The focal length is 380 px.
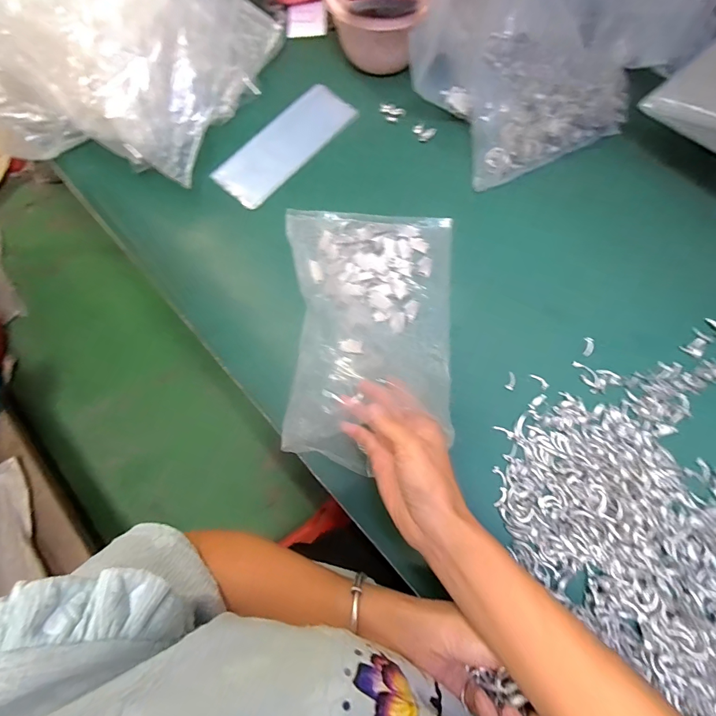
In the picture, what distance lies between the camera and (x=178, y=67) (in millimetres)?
429

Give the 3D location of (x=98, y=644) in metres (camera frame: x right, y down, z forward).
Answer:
(-0.127, 0.140, 0.188)

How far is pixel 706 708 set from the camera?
31.6cm

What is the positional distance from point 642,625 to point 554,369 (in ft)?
0.770

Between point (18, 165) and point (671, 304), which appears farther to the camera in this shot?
point (18, 165)

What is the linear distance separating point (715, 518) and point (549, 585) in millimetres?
172

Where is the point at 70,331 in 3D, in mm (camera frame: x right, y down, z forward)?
(-869, -81, 1162)

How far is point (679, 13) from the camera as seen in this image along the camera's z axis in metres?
0.405

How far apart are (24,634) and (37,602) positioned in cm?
1.2

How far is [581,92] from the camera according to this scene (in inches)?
17.83

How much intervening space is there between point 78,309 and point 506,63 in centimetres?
125.7

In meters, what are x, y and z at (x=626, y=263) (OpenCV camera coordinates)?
(0.304, -0.107, 0.435)

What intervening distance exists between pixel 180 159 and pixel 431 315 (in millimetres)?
348

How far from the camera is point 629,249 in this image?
1.439 ft

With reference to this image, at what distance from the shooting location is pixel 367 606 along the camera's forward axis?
0.971 feet

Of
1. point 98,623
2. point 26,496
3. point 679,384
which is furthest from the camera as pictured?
point 26,496

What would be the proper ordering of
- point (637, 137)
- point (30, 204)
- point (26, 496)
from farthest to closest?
point (30, 204), point (26, 496), point (637, 137)

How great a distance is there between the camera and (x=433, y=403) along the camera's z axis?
359 millimetres

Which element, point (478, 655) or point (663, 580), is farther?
point (663, 580)

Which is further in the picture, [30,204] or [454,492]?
[30,204]

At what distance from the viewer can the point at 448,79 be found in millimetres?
490

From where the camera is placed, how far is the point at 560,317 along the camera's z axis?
1.401 feet

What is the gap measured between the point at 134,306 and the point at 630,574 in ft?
4.157
